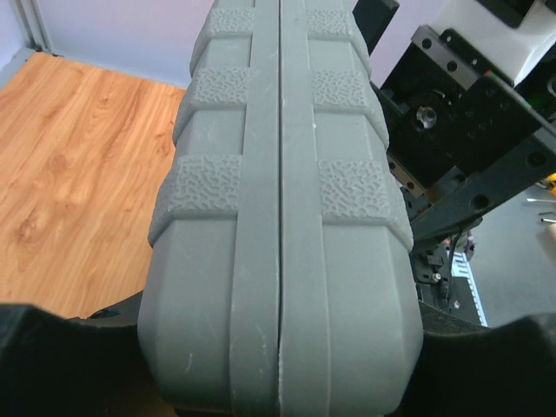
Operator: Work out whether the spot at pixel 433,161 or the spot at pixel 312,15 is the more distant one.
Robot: the spot at pixel 433,161
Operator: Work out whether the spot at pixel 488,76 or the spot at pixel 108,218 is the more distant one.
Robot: the spot at pixel 108,218
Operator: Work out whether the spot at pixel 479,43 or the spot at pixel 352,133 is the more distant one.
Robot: the spot at pixel 479,43
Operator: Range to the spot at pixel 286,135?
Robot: 0.080 m
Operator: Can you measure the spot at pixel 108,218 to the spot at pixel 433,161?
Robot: 0.434 m
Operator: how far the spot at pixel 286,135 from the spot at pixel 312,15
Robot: 0.051 m
